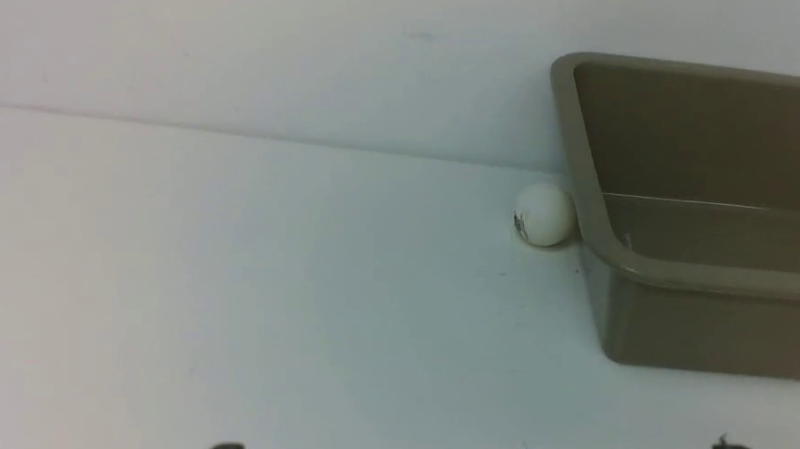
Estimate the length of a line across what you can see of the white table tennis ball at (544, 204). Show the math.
Physical size ≈ 4.2 cm
Edge pixels: (544, 181), (544, 248)
Size in the image = 248 - 181 = 67 px
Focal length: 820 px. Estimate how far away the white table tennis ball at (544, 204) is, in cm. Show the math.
Distance from the camera = focal length × physical size / size in the image = 820 × 4.2 / 67 = 51.4 cm
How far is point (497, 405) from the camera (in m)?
0.422
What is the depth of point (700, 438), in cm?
42.5
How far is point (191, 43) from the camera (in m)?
0.531
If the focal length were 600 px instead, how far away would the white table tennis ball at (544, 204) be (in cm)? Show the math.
Distance from the camera = focal length × physical size / size in the image = 600 × 4.2 / 67 = 37.6 cm
